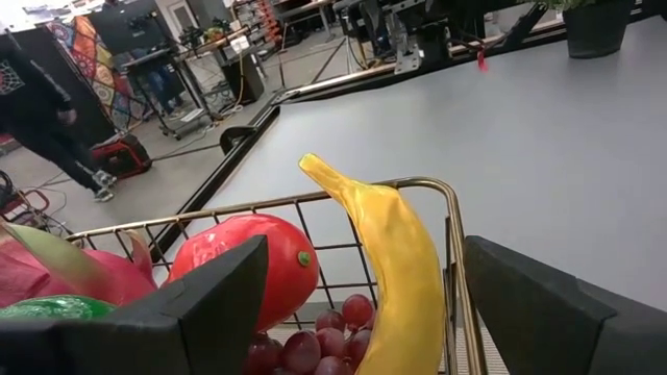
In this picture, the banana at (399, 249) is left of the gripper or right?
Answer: right
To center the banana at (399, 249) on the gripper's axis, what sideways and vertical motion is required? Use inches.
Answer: right 0.7, down 0.9
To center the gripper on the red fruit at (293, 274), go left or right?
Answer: left
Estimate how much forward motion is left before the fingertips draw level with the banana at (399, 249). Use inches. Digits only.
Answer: 1.6
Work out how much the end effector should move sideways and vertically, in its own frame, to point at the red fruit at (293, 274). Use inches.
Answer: left 1.2, down 1.4
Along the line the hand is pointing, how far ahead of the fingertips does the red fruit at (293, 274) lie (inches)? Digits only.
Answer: 1.6
